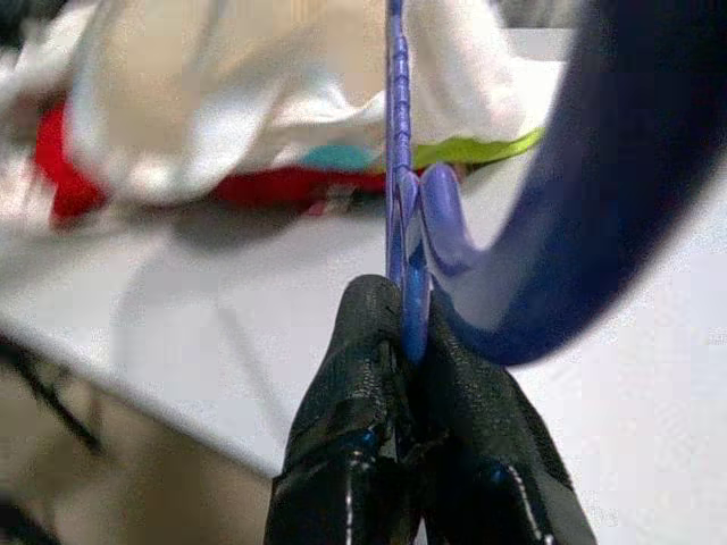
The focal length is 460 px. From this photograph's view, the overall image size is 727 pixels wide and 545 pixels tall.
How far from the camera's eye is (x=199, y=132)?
0.917 feet

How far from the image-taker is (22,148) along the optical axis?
0.42 meters

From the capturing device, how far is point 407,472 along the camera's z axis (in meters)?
0.06

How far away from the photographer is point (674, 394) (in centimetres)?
20.1

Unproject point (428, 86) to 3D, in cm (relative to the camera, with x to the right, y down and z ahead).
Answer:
(4.2, -11.7, 29.8)

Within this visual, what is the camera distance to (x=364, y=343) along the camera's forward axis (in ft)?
0.23

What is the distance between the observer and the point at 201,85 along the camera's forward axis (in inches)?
10.58

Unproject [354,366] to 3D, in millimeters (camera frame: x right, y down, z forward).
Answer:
(-1, 14, 66)

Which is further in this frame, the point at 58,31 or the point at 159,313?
the point at 58,31

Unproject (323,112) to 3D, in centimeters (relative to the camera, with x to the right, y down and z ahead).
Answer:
(-2.4, -9.0, 27.0)

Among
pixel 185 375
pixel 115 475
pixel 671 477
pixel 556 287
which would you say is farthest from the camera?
pixel 115 475

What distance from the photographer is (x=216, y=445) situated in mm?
211

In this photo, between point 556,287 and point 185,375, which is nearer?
point 556,287

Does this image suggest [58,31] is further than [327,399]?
Yes

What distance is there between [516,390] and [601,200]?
0.03 metres

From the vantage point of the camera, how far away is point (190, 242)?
33.6 centimetres

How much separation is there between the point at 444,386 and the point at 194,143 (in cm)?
26.3

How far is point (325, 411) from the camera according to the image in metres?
0.06

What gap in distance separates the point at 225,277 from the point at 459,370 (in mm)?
258

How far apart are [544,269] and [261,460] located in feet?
0.58

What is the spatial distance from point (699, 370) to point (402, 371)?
206 millimetres

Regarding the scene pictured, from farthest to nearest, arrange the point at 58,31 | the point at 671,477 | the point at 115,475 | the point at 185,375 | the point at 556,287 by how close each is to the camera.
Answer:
the point at 115,475 → the point at 58,31 → the point at 185,375 → the point at 671,477 → the point at 556,287

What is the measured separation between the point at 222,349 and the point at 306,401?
0.20m
